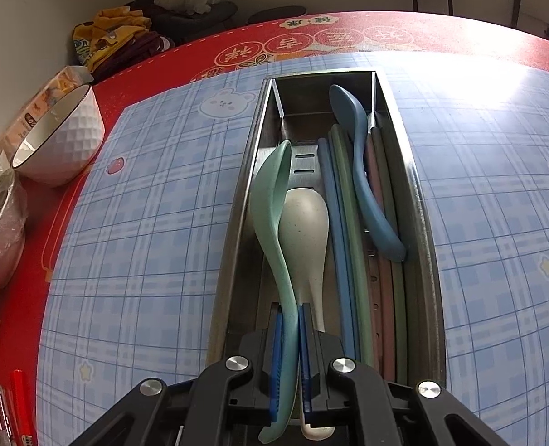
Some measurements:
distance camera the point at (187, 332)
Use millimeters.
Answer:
Roughly 153 mm from the viewpoint.
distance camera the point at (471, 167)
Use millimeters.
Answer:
Roughly 168 mm from the viewpoint.
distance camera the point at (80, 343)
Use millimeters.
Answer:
Roughly 164 mm from the viewpoint.
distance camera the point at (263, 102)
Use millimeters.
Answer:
Roughly 188 mm from the viewpoint.
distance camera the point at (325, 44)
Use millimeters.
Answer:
Roughly 315 mm from the viewpoint.
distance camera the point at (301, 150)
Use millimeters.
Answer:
Roughly 208 mm from the viewpoint.
